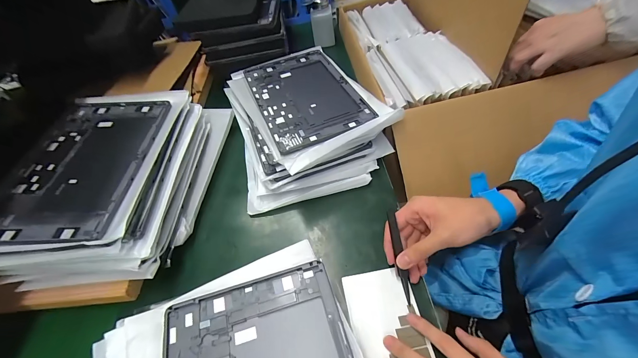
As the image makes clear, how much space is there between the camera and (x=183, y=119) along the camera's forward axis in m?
0.455

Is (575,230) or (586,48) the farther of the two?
(586,48)

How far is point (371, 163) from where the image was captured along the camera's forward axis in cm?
43.7

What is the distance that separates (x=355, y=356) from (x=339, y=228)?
6.42 inches

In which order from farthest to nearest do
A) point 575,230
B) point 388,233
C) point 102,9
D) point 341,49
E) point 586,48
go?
point 341,49 > point 102,9 > point 586,48 > point 388,233 > point 575,230

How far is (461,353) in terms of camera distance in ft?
0.877

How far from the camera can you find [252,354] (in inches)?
10.11

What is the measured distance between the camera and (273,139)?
1.400 feet

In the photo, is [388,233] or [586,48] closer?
[388,233]

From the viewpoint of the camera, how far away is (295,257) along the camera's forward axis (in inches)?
12.19

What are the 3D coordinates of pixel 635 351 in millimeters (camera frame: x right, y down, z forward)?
(247, 135, 215)

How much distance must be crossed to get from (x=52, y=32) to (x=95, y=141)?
0.219m

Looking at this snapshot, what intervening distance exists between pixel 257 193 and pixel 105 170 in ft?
0.671

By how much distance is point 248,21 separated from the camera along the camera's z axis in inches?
20.38

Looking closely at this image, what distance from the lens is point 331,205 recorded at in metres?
0.429

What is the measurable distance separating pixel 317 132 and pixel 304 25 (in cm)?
50.1

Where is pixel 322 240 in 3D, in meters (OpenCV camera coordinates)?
(0.005, 0.086, 0.383)

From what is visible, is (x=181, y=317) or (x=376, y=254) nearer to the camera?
(x=181, y=317)

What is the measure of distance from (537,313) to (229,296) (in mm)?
340

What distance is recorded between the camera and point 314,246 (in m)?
0.383

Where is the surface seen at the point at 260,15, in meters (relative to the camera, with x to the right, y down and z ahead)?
(-0.115, -0.322, 0.541)

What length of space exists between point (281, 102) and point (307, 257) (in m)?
0.292

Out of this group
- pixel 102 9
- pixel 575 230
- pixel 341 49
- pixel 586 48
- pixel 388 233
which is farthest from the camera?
pixel 341 49
